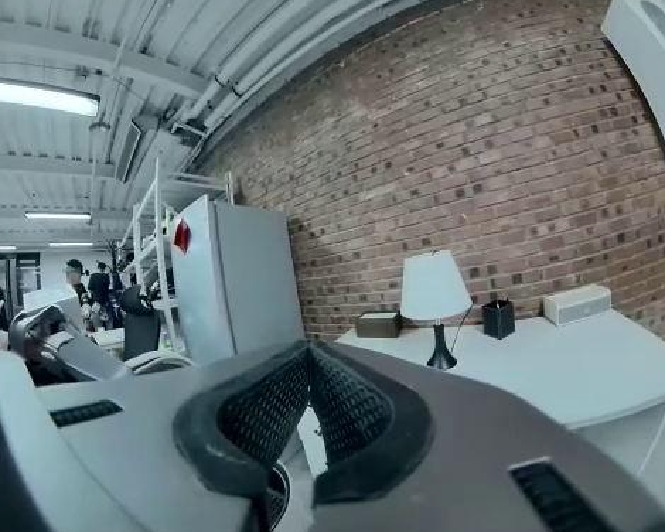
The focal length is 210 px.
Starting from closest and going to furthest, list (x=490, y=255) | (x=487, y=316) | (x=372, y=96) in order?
(x=487, y=316), (x=490, y=255), (x=372, y=96)

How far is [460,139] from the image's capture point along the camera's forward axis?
82.1 centimetres

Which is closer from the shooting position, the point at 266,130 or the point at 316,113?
the point at 316,113

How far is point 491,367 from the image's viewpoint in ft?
1.859

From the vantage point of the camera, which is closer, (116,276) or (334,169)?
(334,169)

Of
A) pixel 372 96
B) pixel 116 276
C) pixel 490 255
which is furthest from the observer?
pixel 116 276

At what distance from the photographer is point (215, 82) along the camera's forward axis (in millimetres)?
1063

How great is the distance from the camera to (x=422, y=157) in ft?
3.042

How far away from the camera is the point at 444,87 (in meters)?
0.794

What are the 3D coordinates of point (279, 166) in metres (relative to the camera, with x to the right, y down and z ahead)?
(-0.378, -0.719, 1.398)

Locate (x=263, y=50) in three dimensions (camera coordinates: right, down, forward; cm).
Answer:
(-47.4, -158.4, 105.0)

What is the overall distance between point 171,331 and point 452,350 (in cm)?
147.5

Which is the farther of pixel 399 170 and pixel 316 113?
pixel 316 113

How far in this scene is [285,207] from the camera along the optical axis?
1407 mm

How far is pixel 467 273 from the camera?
0.903m

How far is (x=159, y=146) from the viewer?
1.604 meters

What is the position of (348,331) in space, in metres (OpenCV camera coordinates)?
(0.094, 0.370, 1.201)

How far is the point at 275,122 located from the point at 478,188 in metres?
1.457

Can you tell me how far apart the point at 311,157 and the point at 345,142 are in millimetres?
253

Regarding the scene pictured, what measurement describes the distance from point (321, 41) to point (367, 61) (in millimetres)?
330

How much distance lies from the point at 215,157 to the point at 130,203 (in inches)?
126.29

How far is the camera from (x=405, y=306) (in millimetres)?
667

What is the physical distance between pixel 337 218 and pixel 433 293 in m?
0.761
